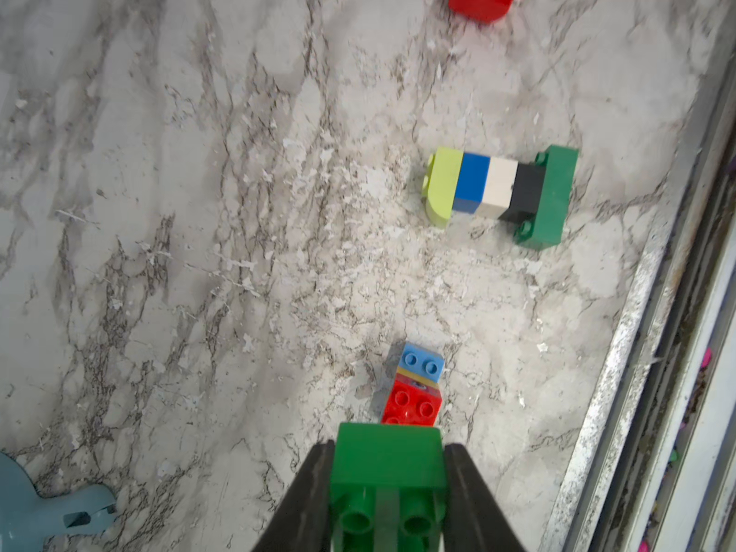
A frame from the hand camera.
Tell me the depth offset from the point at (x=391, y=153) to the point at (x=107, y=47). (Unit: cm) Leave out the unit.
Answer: 4.0
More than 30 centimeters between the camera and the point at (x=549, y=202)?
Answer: no
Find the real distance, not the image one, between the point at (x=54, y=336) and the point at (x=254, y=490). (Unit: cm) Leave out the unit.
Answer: 22.5
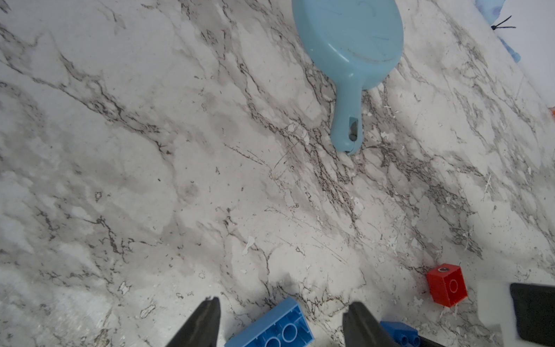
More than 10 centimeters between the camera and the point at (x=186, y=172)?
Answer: yes
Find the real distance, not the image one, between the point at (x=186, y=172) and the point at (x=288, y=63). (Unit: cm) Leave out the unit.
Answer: 14.5
